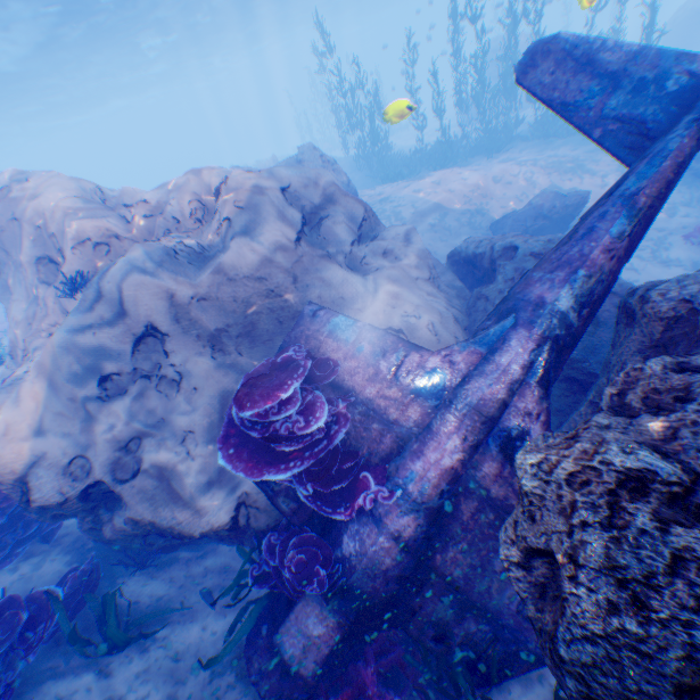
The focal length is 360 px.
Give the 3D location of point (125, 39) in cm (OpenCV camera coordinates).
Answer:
(-1690, -2339, 2722)

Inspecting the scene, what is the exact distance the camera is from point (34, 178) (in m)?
8.62

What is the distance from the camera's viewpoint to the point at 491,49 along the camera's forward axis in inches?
1032

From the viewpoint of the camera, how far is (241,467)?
421 centimetres

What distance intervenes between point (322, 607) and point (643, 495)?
3.21 meters

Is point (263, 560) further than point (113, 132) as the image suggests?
No

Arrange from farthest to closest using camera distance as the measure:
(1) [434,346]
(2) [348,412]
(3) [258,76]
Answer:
(3) [258,76] → (1) [434,346] → (2) [348,412]

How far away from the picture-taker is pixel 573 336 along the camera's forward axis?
4.06m

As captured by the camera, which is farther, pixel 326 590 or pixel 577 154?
pixel 577 154

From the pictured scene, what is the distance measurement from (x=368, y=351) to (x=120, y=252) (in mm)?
6338

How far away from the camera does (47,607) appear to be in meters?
4.98

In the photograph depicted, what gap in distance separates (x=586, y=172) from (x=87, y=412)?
685 inches

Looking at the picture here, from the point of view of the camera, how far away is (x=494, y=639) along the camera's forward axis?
3963 millimetres

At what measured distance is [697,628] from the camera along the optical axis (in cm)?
176

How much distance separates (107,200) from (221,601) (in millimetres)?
9068

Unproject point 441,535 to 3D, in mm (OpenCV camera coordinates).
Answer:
(1014, 2072, 4078)

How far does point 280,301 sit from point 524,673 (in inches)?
219

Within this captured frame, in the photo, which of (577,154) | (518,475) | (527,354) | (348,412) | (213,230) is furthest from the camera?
(577,154)

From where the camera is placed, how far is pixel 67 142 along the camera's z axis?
224 ft

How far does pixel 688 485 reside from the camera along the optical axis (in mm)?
2127

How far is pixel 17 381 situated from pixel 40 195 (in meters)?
4.36

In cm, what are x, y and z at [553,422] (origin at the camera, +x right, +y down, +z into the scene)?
(308, 110, 556)
